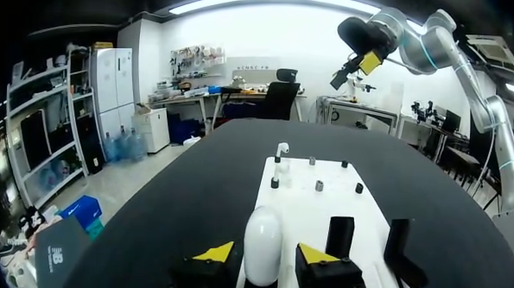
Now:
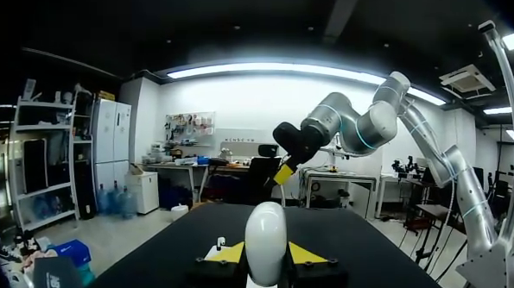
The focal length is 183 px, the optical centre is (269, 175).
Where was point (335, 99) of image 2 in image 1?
[393, 12]
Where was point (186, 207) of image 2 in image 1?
[199, 138]
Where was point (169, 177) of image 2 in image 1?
[179, 112]
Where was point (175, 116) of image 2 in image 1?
[181, 50]
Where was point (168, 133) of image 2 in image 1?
[174, 68]
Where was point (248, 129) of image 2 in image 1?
[261, 56]
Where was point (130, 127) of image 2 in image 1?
[133, 69]
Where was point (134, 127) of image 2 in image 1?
[137, 68]
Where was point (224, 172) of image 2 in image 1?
[238, 100]
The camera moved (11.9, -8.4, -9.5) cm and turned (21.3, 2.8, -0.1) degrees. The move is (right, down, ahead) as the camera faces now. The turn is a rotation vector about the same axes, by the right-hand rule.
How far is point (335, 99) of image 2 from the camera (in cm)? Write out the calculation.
Match in image 1: (393, 12)
Lens distortion: too large to triangulate
Depth: about 48.5 cm
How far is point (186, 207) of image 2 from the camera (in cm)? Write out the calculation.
Match in image 1: (199, 138)
Lens distortion: too large to triangulate
Depth: about 237.8 cm
